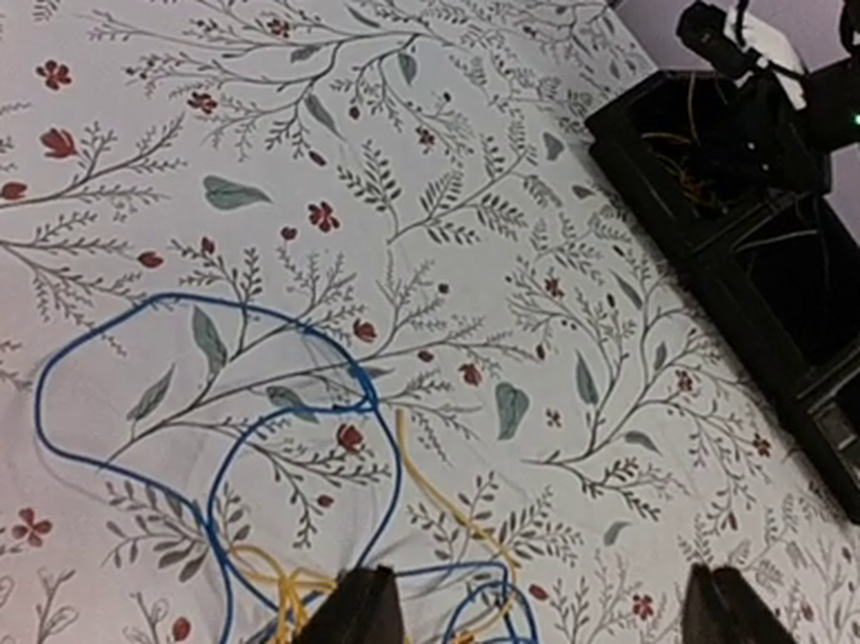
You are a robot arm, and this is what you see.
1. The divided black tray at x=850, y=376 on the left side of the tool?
No
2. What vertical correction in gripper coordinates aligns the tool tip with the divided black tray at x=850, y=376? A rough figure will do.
Down 0.21 m
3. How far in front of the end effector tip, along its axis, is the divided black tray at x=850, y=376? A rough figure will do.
About 0.32 m
